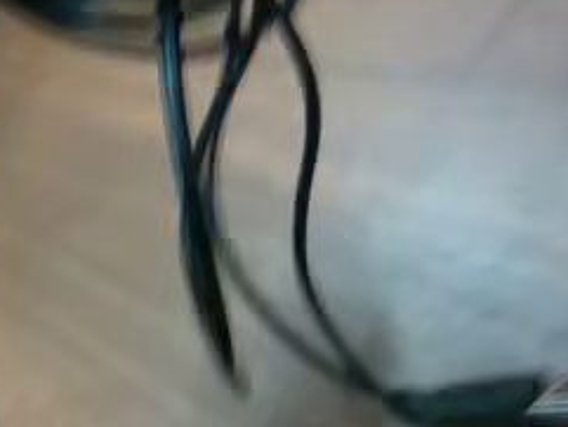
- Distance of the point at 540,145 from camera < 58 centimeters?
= yes
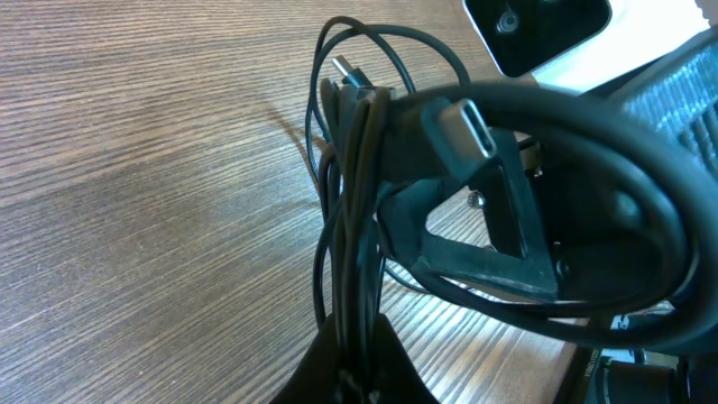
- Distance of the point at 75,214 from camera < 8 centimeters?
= no
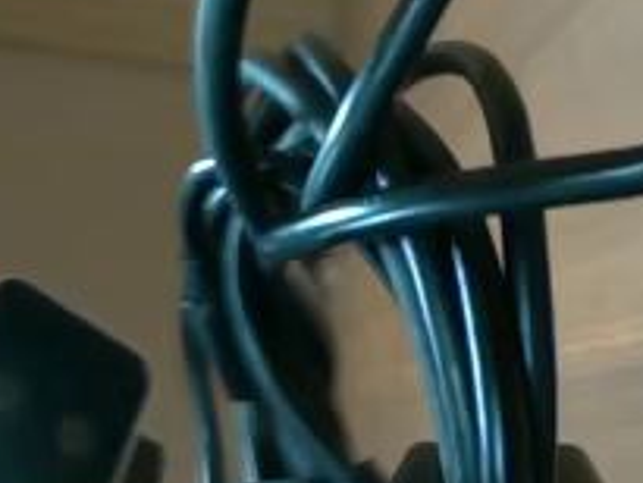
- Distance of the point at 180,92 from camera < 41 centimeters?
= no
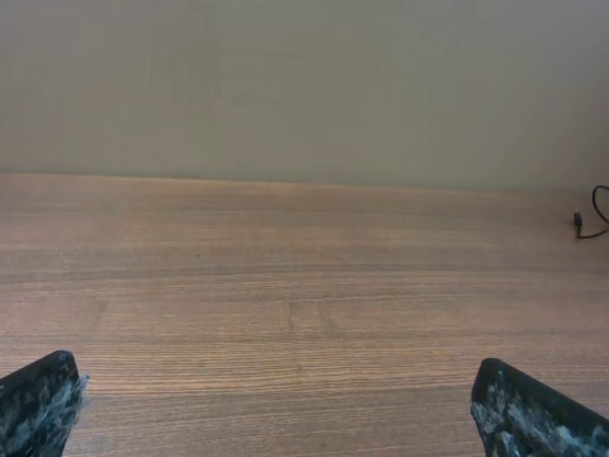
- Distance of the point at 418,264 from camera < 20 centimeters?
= no
